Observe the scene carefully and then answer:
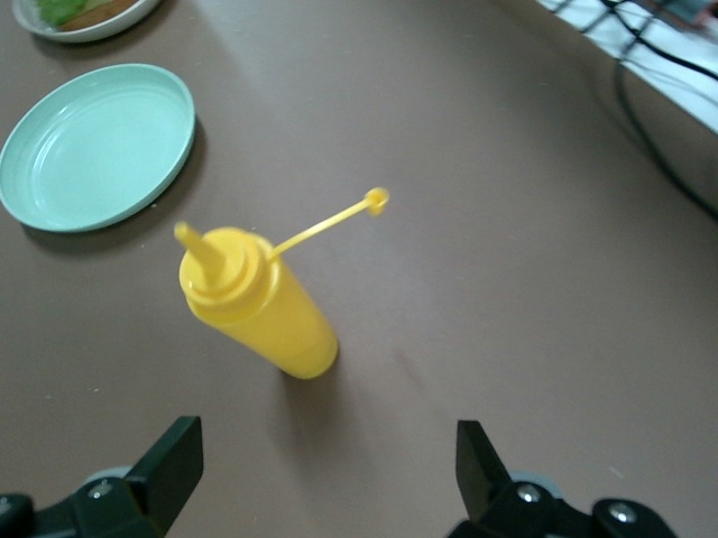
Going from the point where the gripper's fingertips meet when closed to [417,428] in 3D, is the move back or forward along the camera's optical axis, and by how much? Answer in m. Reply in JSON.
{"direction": "forward", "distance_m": 0.129}

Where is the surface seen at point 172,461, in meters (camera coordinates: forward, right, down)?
(0.126, -0.056, 0.056)

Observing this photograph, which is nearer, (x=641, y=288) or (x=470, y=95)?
(x=641, y=288)

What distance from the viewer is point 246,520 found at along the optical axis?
28.3 centimetres

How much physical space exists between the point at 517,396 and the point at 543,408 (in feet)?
0.058

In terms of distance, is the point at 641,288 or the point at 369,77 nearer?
the point at 641,288

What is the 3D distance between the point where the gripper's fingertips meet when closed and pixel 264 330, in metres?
0.067

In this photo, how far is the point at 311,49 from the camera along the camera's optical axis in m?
0.461

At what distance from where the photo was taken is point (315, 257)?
35.7 cm

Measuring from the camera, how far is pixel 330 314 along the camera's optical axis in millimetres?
335

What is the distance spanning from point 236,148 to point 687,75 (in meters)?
0.416

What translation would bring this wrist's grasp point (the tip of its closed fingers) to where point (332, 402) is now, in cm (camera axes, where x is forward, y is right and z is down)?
(14.3, -1.0, 3.4)

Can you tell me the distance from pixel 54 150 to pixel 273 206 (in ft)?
0.837

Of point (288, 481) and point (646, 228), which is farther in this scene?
point (646, 228)

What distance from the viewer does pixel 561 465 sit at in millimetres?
271

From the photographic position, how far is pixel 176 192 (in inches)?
15.97

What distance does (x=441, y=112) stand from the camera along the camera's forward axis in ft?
1.316

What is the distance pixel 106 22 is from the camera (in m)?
0.486

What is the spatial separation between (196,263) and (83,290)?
256 millimetres

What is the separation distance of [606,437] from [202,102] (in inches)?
18.28

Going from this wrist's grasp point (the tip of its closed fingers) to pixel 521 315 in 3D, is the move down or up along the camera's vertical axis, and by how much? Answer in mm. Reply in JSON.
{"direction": "up", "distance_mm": 27}

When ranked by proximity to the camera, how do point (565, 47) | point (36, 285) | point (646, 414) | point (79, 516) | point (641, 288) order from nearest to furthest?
1. point (79, 516)
2. point (646, 414)
3. point (641, 288)
4. point (36, 285)
5. point (565, 47)

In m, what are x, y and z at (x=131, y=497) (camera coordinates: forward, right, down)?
(0.105, -0.056, 0.056)

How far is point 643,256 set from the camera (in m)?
0.320

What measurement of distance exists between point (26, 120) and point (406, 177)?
15.44 inches

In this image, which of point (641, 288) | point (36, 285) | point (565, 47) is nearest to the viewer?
point (641, 288)

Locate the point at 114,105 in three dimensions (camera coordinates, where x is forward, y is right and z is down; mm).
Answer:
(455, -261, -175)
